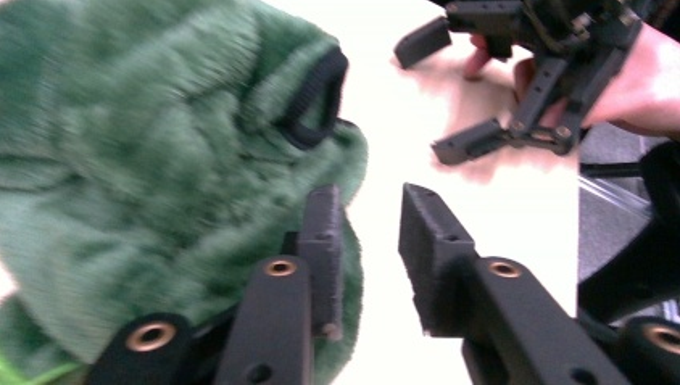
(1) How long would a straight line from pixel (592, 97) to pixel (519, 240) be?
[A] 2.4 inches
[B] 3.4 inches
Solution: B
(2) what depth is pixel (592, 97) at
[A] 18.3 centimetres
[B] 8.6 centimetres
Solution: A
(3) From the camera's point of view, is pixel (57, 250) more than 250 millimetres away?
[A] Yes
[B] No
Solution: B
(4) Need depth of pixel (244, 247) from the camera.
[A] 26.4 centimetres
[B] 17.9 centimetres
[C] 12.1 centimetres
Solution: C
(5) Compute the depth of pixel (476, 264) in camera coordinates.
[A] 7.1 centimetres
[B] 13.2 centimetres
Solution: A
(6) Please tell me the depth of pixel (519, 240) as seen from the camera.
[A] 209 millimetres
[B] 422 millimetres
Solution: A
